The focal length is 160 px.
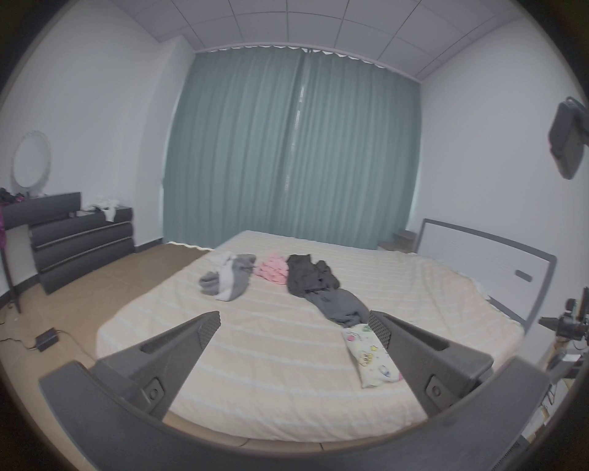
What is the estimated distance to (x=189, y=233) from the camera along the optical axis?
1.82m

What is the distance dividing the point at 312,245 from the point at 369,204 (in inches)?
38.04

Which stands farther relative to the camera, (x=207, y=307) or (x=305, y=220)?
(x=305, y=220)

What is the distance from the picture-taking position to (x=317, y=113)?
155.3cm

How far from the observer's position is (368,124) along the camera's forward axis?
156.5 cm

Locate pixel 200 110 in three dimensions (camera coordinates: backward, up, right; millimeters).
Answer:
(-1475, 1552, -1161)

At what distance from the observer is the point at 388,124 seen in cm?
154.8

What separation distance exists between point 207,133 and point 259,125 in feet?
2.14

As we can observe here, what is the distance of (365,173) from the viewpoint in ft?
5.65

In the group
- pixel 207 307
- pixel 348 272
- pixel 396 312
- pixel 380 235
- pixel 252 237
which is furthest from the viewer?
pixel 380 235

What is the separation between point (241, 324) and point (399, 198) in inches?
86.01

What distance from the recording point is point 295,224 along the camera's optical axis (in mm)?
1862

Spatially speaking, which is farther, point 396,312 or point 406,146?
point 406,146

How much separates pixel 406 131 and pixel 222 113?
230.3cm

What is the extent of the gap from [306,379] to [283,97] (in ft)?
7.50

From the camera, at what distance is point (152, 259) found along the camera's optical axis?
1417 mm

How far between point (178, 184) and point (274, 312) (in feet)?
6.64

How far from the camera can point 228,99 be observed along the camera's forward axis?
145.9 cm

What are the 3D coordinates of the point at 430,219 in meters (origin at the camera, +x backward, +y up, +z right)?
(-1.440, 0.181, 1.533)

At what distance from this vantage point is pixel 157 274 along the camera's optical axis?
121.9 cm

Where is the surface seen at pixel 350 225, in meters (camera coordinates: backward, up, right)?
(-1.879, 0.122, 0.689)

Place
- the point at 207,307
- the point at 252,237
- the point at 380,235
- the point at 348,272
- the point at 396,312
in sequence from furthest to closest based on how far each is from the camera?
1. the point at 380,235
2. the point at 252,237
3. the point at 348,272
4. the point at 396,312
5. the point at 207,307

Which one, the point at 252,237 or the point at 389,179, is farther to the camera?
the point at 389,179
